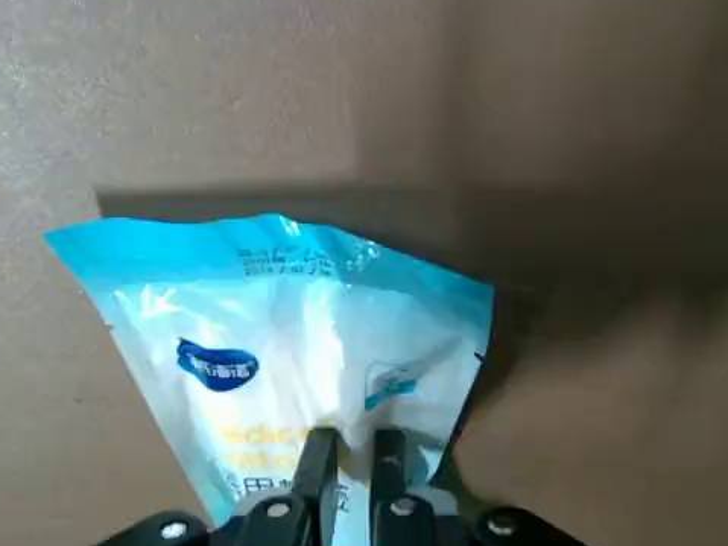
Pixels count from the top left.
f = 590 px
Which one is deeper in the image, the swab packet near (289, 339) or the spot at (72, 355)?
The spot at (72, 355).
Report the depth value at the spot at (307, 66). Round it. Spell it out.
Eleven centimetres.
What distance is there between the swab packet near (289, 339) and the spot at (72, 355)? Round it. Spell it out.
Seven centimetres.
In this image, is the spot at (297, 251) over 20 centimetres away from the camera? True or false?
False.
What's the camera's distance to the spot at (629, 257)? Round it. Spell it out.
Thirteen centimetres.
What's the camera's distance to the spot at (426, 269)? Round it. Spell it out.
Thirteen centimetres.
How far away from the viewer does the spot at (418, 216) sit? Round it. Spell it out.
Thirteen centimetres.
